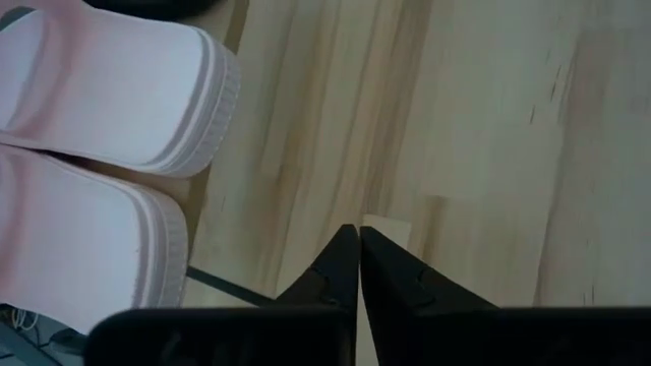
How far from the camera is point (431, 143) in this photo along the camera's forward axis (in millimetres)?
275

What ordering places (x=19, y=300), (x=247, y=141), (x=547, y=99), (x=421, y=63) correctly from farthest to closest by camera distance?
(x=247, y=141)
(x=421, y=63)
(x=547, y=99)
(x=19, y=300)

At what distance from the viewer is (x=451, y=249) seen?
25.7cm

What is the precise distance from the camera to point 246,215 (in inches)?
13.47

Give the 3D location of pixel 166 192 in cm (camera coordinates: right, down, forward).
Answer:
(-8.3, 0.3, 16.8)

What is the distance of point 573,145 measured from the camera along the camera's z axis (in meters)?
0.234

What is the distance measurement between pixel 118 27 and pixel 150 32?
31mm

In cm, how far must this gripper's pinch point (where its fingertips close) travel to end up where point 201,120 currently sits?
9.4

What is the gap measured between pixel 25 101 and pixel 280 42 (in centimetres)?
23.3

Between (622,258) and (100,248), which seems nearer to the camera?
(100,248)

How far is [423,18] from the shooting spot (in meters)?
0.295

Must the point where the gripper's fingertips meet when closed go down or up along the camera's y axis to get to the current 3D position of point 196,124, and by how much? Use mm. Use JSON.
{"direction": "up", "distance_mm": 47}

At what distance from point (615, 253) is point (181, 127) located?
274mm

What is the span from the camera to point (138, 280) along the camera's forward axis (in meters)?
0.143

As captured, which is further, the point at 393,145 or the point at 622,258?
the point at 393,145

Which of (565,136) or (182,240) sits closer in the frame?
(182,240)

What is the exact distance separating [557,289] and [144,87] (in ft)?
0.931

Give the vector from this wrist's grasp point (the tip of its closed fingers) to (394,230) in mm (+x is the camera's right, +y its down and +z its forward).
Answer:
(46, 18, 168)

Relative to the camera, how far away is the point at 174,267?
0.506ft

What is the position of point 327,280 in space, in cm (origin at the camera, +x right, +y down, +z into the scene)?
(0.0, 1.9, 6.8)

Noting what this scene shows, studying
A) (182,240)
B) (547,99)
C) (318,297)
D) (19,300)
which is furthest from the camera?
(547,99)

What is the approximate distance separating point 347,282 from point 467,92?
0.250 meters

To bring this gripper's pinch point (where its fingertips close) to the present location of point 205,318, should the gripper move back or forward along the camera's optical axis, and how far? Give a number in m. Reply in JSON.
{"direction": "back", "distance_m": 0.075}

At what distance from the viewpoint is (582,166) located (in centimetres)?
23.0

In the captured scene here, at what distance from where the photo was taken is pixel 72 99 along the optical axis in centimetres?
19.3

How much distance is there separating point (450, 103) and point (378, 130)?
0.063m

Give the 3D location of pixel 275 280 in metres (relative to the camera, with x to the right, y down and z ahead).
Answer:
(-0.051, 0.091, 0.317)
